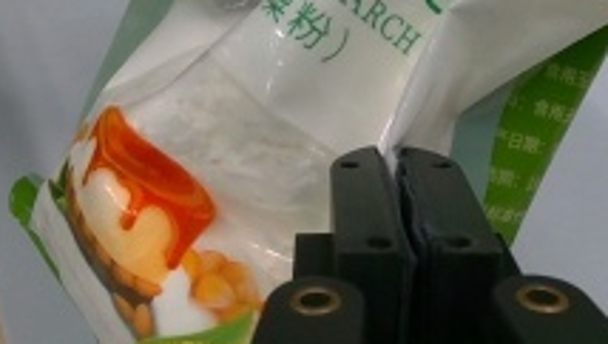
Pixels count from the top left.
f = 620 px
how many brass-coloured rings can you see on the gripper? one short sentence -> There are two brass-coloured rings on the gripper.
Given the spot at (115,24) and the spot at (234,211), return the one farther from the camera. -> The spot at (115,24)
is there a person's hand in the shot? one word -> No
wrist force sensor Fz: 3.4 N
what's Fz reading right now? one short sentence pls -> Fz is reading 3.4 N.
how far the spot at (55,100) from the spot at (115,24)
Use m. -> 0.056 m
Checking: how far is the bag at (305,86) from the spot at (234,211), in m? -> 0.025 m
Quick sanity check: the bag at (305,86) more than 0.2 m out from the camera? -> No
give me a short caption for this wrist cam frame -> Gripper at a starch bag
